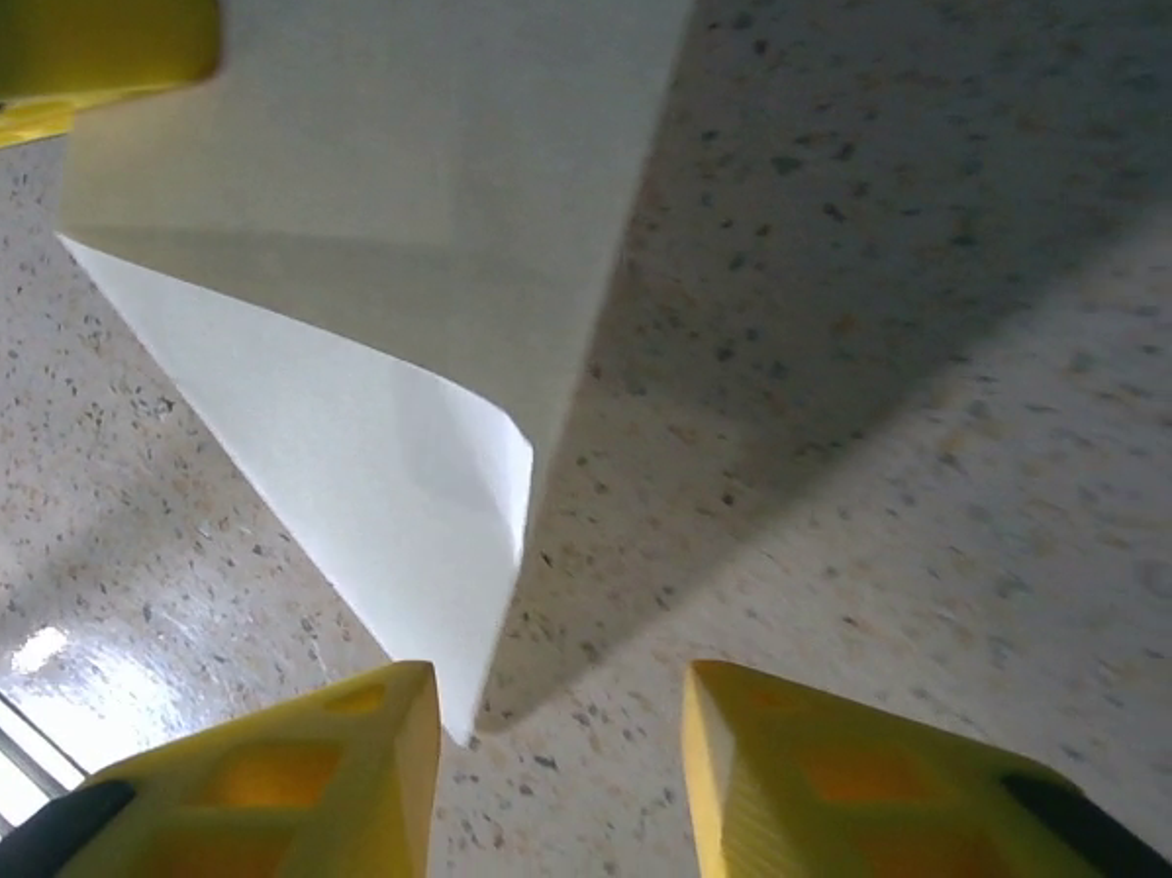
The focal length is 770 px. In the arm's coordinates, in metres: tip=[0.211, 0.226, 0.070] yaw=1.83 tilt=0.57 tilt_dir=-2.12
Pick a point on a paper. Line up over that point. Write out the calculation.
Paper: at (408, 249)
Spot straight below the gripper: (686, 574)
Offset right in the image ≈ -0.046 m
Offset up in the image ≈ 0.062 m
Image right, in the arm's axes = (cos(yaw), sin(yaw)) = (cos(1.83), sin(1.83)) = (-0.256, 0.967)
Image up, in the arm's axes = (-sin(yaw), cos(yaw)) = (-0.967, -0.256)
Move = offset right × image right + offset up × image up = -0.046 × (-0.256, 0.967) + 0.062 × (-0.967, -0.256) = (-0.048, -0.060) m
New position = tip + move = (0.211, 0.226) + (-0.048, -0.060) = (0.163, 0.166) m
Distance to move = √((-0.048)² + (-0.060)²) = 0.077 m
Already lined up (within 0.02 m)? 0.077 ≥ 0.02, so no
